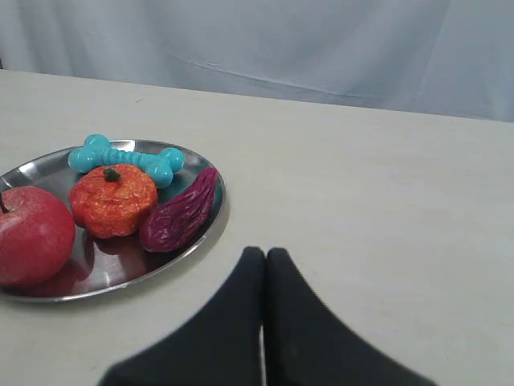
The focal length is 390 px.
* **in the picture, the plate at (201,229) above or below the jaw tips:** Above
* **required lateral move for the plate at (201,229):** Left
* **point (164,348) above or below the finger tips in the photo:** Below
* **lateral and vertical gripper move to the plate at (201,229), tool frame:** Left: 0.05 m / down: 0.11 m
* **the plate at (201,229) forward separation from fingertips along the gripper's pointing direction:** 0.25 m
